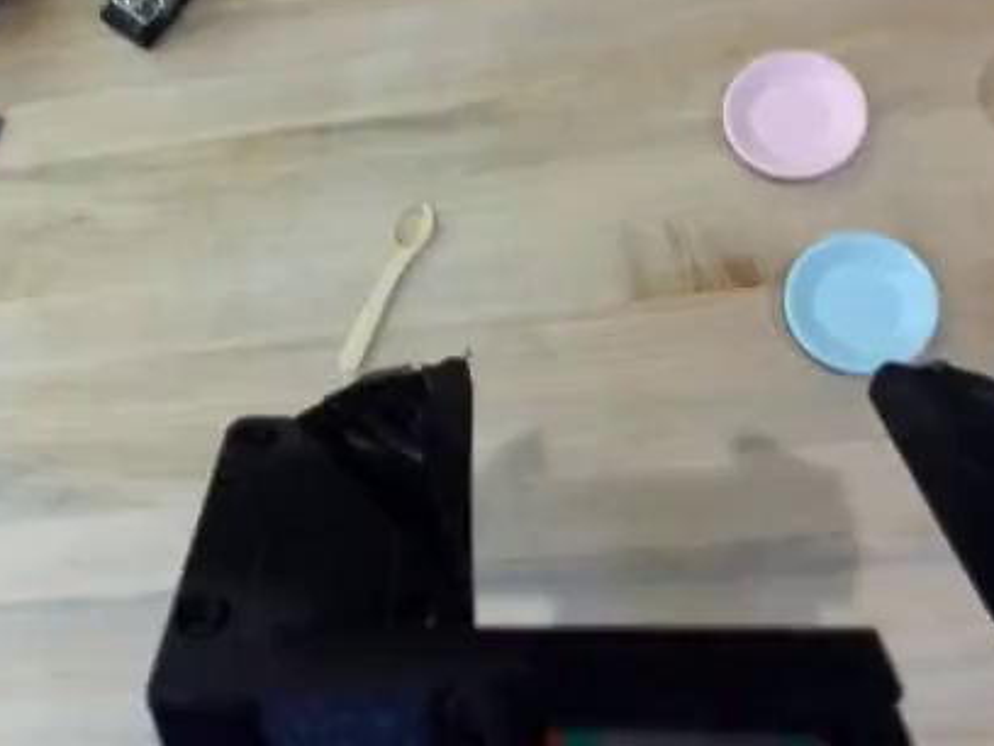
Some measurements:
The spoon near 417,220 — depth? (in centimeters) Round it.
53 cm
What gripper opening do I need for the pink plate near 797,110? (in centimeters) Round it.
8 cm
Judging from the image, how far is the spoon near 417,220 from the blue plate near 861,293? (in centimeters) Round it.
25 cm
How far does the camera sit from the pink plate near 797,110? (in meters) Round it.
0.51 m
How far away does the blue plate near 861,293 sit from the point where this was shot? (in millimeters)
485 mm
